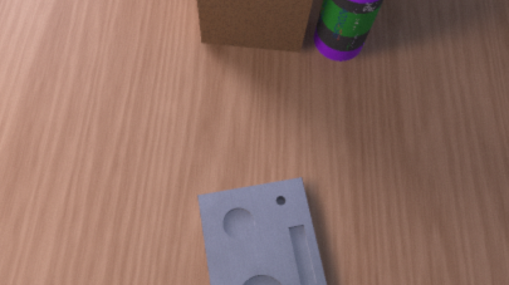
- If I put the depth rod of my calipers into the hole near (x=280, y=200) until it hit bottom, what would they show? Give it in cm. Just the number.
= 0.8
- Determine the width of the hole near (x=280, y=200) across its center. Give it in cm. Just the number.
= 0.7
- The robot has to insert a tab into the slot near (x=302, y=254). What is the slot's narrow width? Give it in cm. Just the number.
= 1.1
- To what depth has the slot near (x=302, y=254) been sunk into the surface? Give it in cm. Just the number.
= 0.4
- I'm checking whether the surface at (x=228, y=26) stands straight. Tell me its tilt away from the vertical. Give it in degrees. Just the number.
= 0
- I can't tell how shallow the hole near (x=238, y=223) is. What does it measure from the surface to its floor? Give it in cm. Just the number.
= 0.4
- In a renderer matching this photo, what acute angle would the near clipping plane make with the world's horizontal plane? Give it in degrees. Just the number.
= 22
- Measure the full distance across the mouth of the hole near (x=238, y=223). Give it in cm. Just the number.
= 2.2
